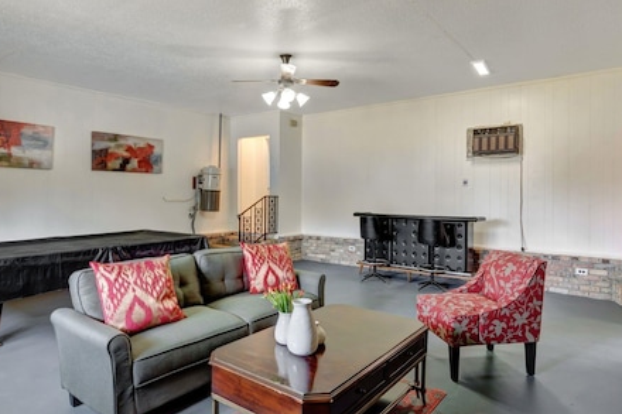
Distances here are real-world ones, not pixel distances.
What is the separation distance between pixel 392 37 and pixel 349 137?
3574mm

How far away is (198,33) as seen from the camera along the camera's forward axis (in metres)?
3.85

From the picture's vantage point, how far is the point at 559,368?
11.0 ft

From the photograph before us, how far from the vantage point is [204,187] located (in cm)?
748

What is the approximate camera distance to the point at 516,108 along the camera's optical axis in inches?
232

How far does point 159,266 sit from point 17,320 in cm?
254

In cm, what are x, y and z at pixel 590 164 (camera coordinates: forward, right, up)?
(544, 363, 57)

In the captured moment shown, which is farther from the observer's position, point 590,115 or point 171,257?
point 590,115

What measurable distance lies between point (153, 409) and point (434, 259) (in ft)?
15.5

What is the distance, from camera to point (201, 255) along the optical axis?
3651 mm

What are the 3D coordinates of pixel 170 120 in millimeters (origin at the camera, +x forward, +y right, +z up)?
(7102, -2522, 1548)

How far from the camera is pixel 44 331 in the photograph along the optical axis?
400 cm

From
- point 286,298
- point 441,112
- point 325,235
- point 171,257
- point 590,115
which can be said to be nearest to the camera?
point 286,298

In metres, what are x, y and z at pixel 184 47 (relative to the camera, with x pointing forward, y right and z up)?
(4.22, -1.36, 1.71)

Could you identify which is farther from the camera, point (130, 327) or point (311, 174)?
point (311, 174)

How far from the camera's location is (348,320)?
2.88 metres

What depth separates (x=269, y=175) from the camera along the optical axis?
784cm

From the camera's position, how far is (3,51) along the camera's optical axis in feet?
14.0

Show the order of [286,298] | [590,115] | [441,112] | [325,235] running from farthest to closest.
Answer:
[325,235]
[441,112]
[590,115]
[286,298]

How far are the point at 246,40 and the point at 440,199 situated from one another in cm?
407

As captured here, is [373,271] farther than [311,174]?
No

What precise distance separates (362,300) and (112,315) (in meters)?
3.34

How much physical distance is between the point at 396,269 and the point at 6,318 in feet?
16.8
